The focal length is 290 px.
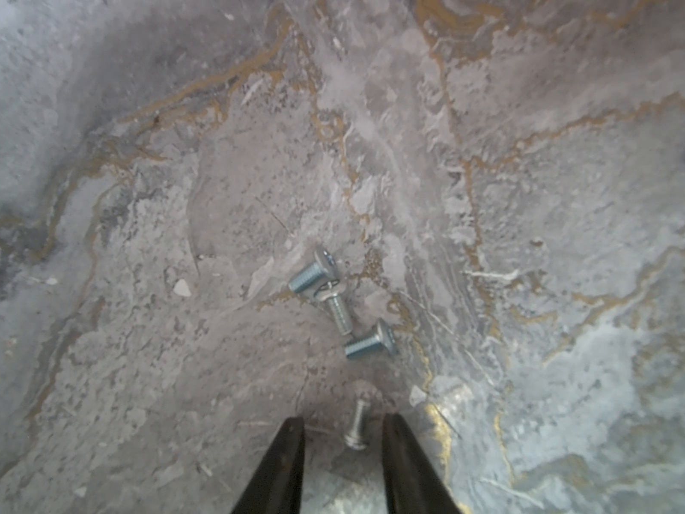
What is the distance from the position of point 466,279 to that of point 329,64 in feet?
0.249

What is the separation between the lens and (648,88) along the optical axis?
0.087 meters

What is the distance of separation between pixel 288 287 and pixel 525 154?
3.28 inches

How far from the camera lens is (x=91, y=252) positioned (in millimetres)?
94

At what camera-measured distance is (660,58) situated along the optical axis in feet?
0.285

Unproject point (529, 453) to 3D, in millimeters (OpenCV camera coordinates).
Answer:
(59, 58, 90)

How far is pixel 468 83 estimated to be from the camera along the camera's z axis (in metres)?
0.089

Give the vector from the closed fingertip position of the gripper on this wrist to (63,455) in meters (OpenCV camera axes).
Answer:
(-0.094, 0.010, 0.001)

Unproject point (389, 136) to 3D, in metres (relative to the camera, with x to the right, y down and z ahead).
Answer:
(0.015, -0.035, 0.091)

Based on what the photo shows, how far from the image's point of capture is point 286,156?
0.302ft

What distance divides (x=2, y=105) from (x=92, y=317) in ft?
0.231

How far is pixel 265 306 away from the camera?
3.65 inches

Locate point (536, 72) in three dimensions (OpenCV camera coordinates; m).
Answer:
(0.059, -0.053, 0.089)

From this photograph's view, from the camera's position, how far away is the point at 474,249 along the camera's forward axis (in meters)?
0.090

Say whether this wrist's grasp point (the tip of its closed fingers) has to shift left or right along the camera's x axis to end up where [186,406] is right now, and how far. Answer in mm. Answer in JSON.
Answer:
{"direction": "left", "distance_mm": 51}

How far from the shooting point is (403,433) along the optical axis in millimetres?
82

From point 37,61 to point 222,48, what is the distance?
60 mm

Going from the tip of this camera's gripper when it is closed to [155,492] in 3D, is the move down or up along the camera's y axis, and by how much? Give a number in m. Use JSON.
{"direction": "down", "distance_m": 0.021}

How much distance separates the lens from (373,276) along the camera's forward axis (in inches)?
3.60

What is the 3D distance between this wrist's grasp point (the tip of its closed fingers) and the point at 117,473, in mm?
77

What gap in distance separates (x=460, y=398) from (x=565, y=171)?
0.241ft

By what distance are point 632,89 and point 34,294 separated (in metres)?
0.198
